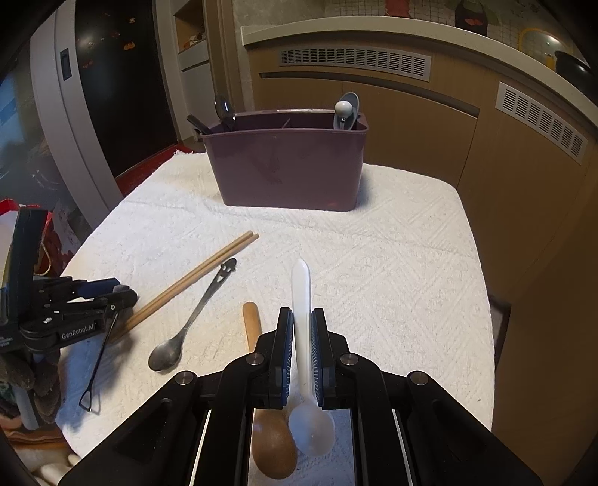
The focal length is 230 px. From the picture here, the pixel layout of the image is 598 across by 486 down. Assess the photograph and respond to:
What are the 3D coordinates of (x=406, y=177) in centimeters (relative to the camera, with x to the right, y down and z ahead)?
(17.1, -12.2, 32.7)

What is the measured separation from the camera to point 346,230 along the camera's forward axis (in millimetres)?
256

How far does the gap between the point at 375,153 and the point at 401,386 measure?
0.777m

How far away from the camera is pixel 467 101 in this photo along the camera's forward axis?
376mm

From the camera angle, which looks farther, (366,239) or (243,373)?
(366,239)

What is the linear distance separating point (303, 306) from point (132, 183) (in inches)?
82.60

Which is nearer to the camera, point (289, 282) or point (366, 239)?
point (289, 282)

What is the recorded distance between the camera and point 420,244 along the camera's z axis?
0.235 m

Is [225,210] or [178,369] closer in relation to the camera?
[178,369]

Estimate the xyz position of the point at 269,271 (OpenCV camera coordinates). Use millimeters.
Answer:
(-30, 17, 224)

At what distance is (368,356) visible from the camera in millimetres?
163

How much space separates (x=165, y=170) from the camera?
40.6 cm

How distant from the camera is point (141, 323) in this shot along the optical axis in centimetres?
18.5

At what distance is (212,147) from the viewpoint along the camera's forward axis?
0.232m

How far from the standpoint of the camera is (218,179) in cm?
27.0

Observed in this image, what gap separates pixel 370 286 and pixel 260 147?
181 millimetres
